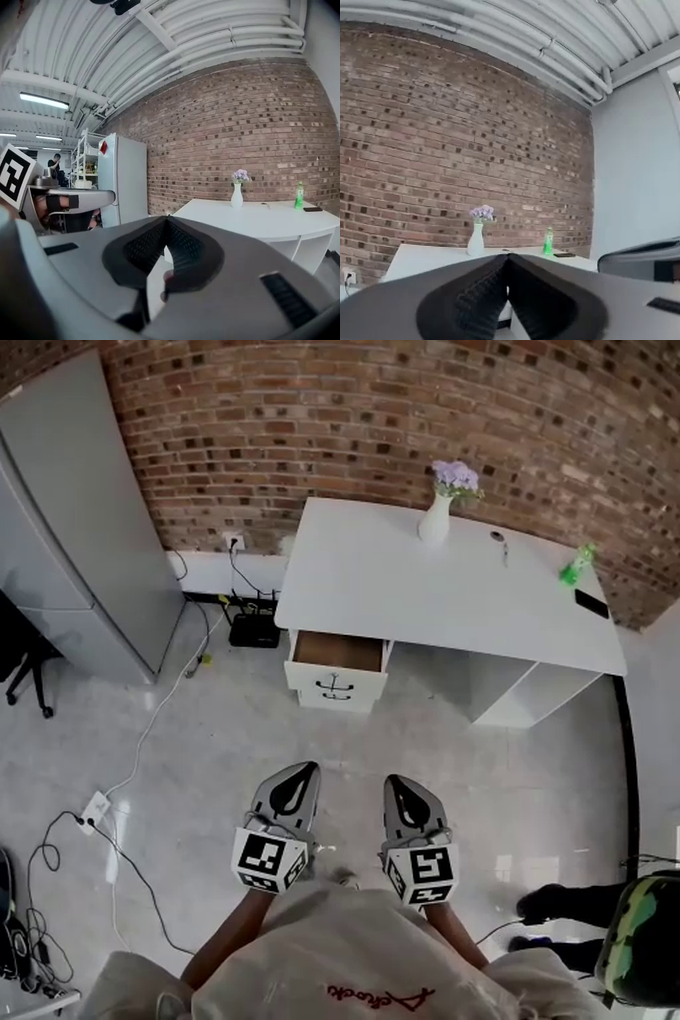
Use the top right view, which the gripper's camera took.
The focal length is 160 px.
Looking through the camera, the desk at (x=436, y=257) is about 749 mm away.
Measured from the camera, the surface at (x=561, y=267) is 84 mm away.
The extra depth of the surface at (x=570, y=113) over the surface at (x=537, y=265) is 1782 mm.
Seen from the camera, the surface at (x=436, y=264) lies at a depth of 669 mm.
